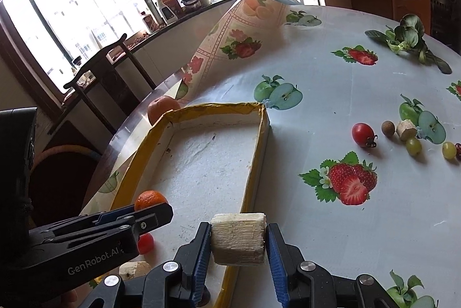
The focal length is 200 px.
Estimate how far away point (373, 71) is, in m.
0.263
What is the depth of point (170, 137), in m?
0.351
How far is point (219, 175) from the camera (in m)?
0.274
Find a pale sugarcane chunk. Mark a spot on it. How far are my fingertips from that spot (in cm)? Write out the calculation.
Where the fingertips would meet: at (239, 231), depth: about 12.9 cm
Pale sugarcane chunk: at (238, 235), depth: about 11.6 cm
Forward = object depth - fingertip depth = 11.6 - 12.9 = -1.3 cm
Right of the fingertips: about 0.0 cm
Down from the fingertips: about -0.1 cm
Total distance = sqrt(forward^2 + right^2 + down^2) = sqrt((-1.3)^2 + 0.0^2 + (-0.1)^2) = 1.3 cm
